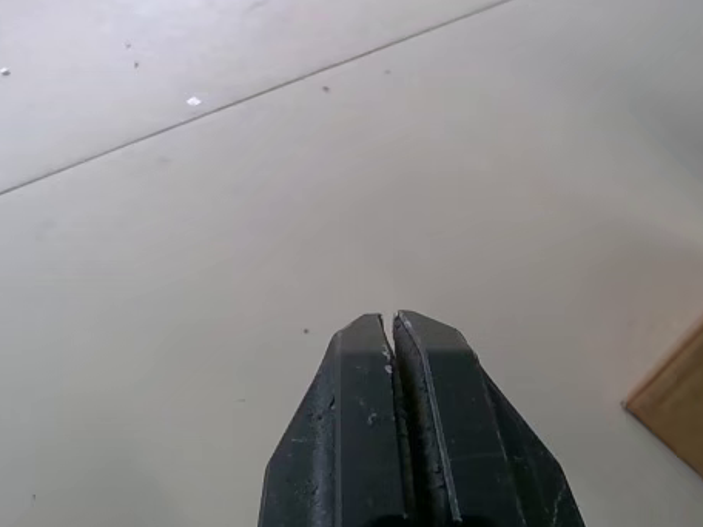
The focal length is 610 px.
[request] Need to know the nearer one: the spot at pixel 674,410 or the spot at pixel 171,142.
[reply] spot at pixel 674,410
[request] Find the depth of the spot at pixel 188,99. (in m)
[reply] 0.256
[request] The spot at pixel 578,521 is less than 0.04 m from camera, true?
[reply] No
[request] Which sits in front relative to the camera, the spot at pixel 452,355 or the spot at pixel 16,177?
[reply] spot at pixel 452,355
